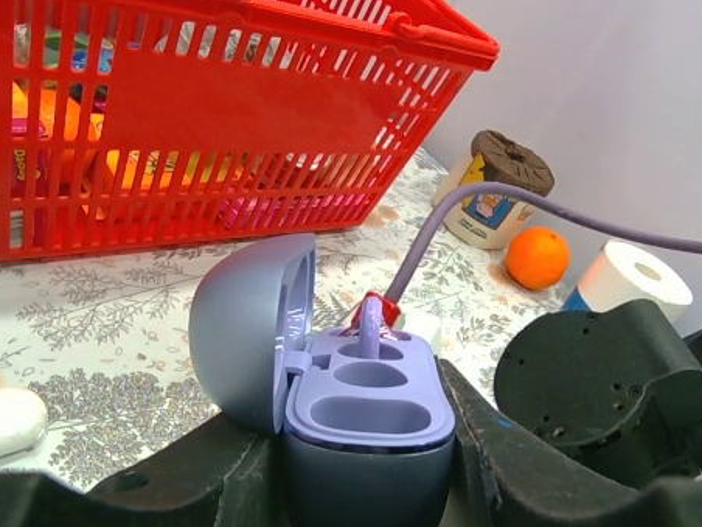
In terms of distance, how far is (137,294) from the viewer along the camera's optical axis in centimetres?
48.3

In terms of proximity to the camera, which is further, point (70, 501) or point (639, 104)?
point (639, 104)

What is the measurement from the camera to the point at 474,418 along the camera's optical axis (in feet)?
0.334

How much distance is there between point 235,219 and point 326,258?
11.4 cm

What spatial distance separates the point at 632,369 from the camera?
0.204m

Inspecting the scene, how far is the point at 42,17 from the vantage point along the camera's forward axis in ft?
1.096

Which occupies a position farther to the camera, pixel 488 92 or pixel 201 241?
pixel 488 92

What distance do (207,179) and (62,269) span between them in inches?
5.15

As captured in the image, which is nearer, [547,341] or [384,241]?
[547,341]

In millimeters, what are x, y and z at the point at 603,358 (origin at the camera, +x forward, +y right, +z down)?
(213, 90, 34)

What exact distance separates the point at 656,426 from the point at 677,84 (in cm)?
65.4

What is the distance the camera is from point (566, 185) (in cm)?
84.9

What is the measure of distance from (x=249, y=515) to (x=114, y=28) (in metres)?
0.381

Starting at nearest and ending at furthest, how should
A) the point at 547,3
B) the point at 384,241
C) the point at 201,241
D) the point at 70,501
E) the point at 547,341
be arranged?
the point at 70,501, the point at 547,341, the point at 201,241, the point at 384,241, the point at 547,3

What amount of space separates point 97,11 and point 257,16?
3.79 inches

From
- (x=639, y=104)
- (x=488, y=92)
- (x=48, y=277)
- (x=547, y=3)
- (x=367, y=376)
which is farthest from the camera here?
(x=488, y=92)

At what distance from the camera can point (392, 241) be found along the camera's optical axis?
710 millimetres

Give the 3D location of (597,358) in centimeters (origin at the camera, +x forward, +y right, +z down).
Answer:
(21.4, 8.9, 3.4)

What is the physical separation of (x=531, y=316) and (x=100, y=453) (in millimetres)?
504

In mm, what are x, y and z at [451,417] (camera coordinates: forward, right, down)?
(98, 16, 25)

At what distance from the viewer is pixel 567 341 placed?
8.83 inches

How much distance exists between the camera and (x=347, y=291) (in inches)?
23.64

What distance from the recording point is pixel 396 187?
825 mm
